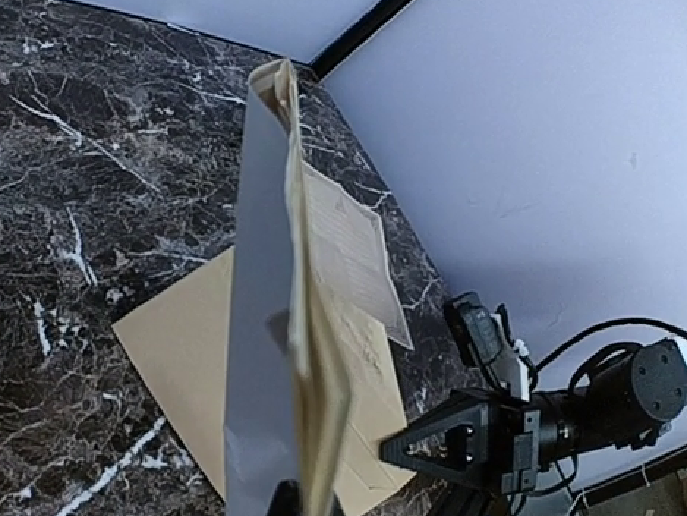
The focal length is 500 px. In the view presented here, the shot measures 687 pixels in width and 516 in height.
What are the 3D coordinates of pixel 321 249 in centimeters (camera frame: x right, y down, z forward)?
(-2.7, -1.0, 60.9)

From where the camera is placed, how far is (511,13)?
80.8 cm

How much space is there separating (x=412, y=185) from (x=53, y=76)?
684mm

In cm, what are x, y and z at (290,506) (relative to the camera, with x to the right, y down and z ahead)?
(-0.7, 3.7, 6.8)

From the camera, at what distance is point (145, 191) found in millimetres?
437

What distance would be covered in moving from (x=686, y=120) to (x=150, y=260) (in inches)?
32.29

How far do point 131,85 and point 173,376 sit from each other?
0.327 metres

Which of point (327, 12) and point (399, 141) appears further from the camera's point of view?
point (399, 141)

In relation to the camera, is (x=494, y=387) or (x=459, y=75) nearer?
(x=494, y=387)

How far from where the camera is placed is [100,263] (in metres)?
0.362

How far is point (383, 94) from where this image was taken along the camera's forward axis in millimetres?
959

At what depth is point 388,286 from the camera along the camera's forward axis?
68.8 centimetres

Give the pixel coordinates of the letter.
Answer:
[277,318]

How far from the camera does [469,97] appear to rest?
875 millimetres

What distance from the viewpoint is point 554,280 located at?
83.9cm

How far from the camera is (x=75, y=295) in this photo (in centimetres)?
33.0

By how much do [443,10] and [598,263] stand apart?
54.2cm

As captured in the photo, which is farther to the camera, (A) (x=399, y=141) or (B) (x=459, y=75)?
(A) (x=399, y=141)
